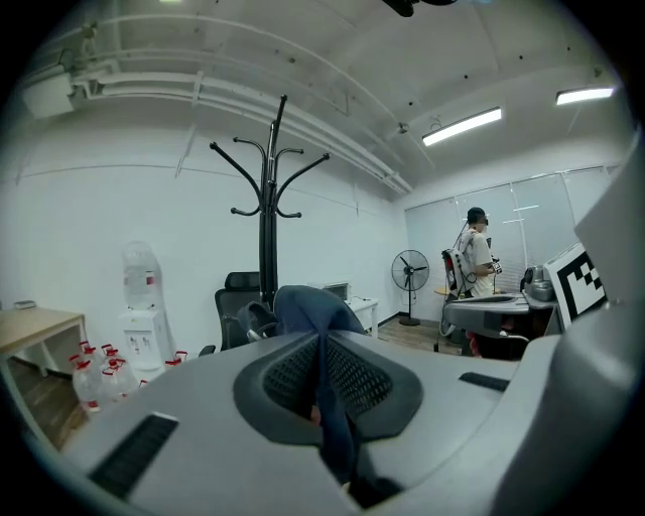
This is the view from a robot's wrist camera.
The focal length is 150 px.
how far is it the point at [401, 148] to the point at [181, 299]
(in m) 4.80
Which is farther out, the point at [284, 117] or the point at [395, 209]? point at [395, 209]
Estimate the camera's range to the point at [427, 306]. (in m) 2.91
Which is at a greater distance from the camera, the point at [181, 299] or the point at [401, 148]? point at [401, 148]
